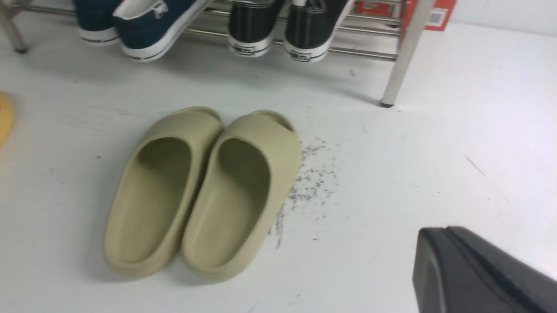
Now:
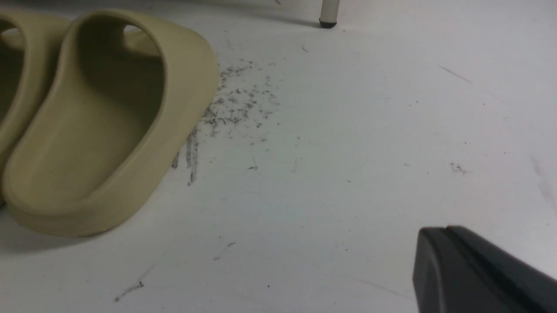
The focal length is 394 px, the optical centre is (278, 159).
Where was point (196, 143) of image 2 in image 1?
[282, 215]
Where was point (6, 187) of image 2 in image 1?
[184, 248]
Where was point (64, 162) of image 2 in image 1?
[209, 228]
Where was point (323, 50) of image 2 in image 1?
[379, 132]
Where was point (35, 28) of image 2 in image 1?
[194, 140]
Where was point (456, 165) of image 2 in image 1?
hidden
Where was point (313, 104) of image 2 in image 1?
[364, 187]
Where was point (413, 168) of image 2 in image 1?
hidden
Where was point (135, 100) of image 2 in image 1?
[248, 182]
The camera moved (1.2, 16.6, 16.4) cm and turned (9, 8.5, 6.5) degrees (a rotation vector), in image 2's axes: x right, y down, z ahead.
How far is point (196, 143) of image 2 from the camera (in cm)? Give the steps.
Same point in image 1: (282, 215)
Lens distortion: small
Without the rotation = (282, 215) rotated by (-9, -8.5, -6.5) degrees = (233, 283)
Parallax in y = 283 - 143 = 140 px
Pixels from centre = 283 - 159 = 124 px
Depth = (focal length * move down - pixels from centre * move ahead) / parallax = (394 * 16.6 - 124 * 16.4) / 140 = (6540.4 - 2033.6) / 140 = 4506.8 / 140 = 32.2 cm
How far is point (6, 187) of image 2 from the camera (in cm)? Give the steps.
Same point in image 1: (184, 248)
Lens distortion: small
Without the rotation = (184, 248) rotated by (-9, -8.5, -6.5) degrees = (128, 337)
Parallax in y = 337 - 187 = 150 px
Pixels from centre = 337 - 159 = 178 px
Depth = (focal length * move down - pixels from centre * move ahead) / parallax = (394 * 16.6 - 178 * 16.4) / 150 = (6540.4 - 2919.2) / 150 = 3621.2 / 150 = 24.1 cm
